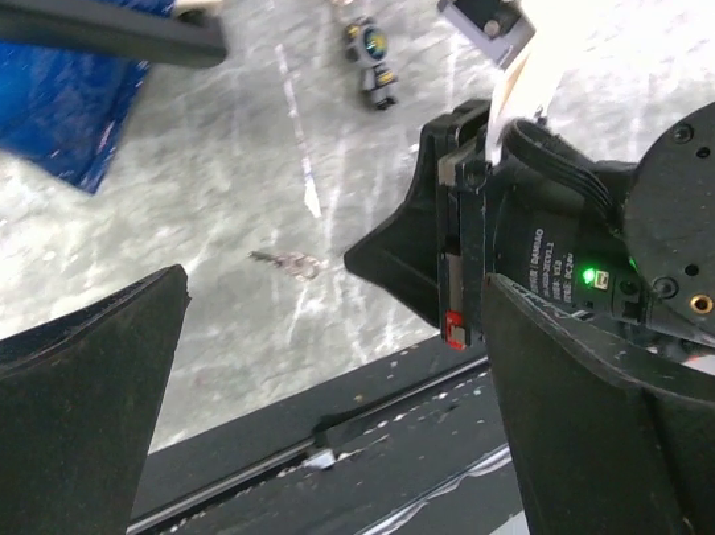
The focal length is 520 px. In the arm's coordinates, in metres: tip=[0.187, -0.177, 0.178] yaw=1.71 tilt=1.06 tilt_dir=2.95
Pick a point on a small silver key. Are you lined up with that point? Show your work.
Small silver key: pixel (298, 264)
Spot straight below the gripper: (199, 272)
Error right in the picture ≈ 0.060 m
Error up in the picture ≈ 0.005 m
Picture right, in the arm's axes = (cos(yaw), sin(yaw)) = (cos(1.71), sin(1.71)) = (-0.139, 0.990)
Picture up, in the arm's axes = (-sin(yaw), cos(yaw)) = (-0.990, -0.139)
Move = error right × picture right + error up × picture up = 0.060 × (-0.139, 0.990) + 0.005 × (-0.990, -0.139) = (-0.013, 0.059) m
Target = tip + move = (0.187, -0.177) + (-0.013, 0.059) = (0.174, -0.118) m
Length of the move = √((-0.013)² + 0.059²) = 0.060 m
Lined up (within 0.02 m)? 0.060 ≥ 0.02, so no
